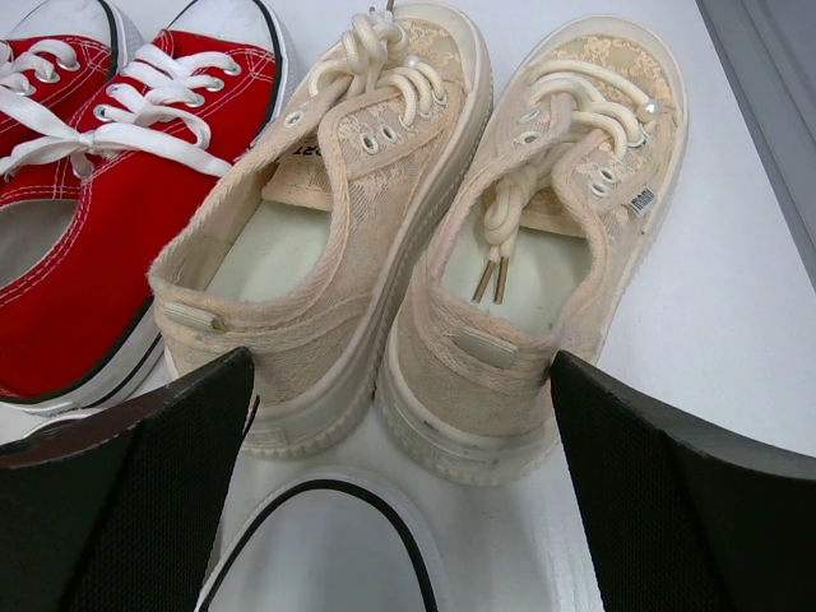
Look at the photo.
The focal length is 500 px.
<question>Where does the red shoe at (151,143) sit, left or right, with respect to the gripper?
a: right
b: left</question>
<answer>b</answer>
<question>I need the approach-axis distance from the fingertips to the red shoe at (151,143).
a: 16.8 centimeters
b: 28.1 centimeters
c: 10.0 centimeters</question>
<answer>c</answer>
